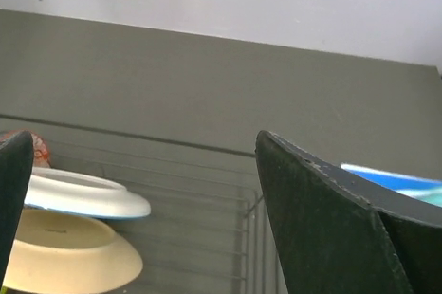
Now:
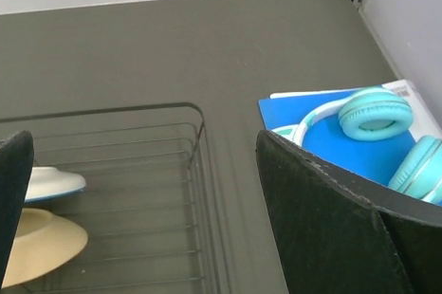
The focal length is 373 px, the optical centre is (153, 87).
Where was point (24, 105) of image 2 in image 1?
[98, 114]
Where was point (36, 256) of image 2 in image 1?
[103, 274]
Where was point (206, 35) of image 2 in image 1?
[285, 87]
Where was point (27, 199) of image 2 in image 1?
[105, 217]
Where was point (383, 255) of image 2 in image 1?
on the gripper
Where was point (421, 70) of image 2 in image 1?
out of view
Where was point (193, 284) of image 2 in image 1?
out of view
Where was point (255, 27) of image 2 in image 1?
[337, 90]
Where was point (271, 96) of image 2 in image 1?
[343, 166]
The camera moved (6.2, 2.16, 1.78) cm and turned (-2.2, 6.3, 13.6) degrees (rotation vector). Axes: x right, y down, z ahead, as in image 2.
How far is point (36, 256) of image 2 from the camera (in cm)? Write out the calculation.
Same point in image 1: (103, 274)
Lens distortion: small
Without the rotation = (103, 274) rotated by (2.2, -6.3, -13.6) degrees = (106, 270)
Parallax in x = 106 - 36 = 70 px
Pixels from centre = 106 - 153 = -47 px
Depth = (focal length * move right - pixels from centre * move ahead) / parallax = (373 * 6.2 - (-47) * 1.78) / 70 = (2312.6 - (-83.66)) / 70 = 2396.26 / 70 = 34.2 cm
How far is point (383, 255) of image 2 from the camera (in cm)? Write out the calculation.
Same point in image 1: it moves with the camera, so can't triangulate
Depth by eye ≈ 6.9 cm
